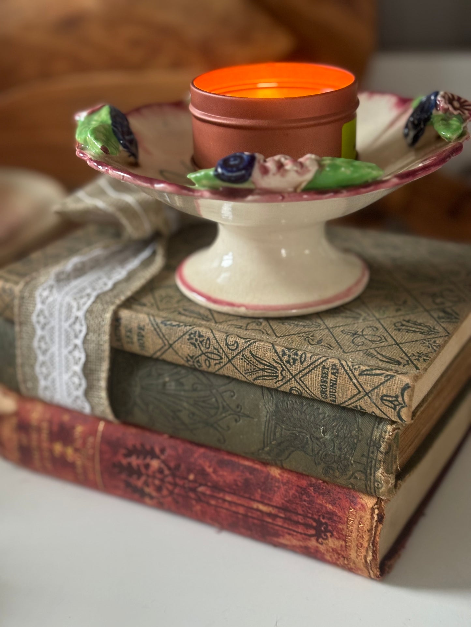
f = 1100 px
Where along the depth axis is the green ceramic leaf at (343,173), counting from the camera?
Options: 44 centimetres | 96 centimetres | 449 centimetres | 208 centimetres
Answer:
44 centimetres
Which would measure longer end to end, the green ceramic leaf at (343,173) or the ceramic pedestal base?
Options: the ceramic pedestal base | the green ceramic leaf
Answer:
the ceramic pedestal base
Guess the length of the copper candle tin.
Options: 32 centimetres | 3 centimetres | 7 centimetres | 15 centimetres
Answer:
7 centimetres
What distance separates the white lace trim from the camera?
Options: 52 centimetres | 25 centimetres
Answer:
52 centimetres
